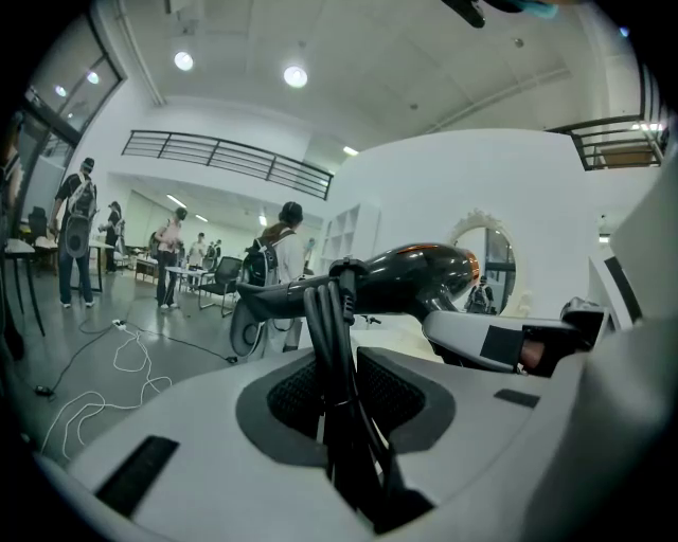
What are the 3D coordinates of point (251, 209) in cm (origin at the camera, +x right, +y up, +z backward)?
(-235.7, 155.7, -376.6)

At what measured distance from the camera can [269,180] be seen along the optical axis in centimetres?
330.6

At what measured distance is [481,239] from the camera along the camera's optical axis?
722 millimetres

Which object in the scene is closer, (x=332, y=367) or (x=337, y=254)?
(x=332, y=367)

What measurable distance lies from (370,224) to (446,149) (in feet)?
3.276

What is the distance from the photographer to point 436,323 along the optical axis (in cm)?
9.7

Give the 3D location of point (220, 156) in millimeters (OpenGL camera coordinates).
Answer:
(-2854, 2666, -2802)

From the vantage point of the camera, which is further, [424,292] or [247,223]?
[247,223]

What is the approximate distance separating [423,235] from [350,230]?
80.5 cm

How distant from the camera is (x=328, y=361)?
0.305 feet

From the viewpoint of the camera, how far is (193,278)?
8.755 feet

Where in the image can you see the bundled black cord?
(329,344)

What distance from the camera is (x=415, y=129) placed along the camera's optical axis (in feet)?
11.364

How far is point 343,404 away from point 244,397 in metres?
0.071

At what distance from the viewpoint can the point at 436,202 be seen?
1050mm

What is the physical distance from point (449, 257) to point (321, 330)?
0.148m

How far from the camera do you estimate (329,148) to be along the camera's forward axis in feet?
13.201

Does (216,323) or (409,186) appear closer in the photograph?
(409,186)
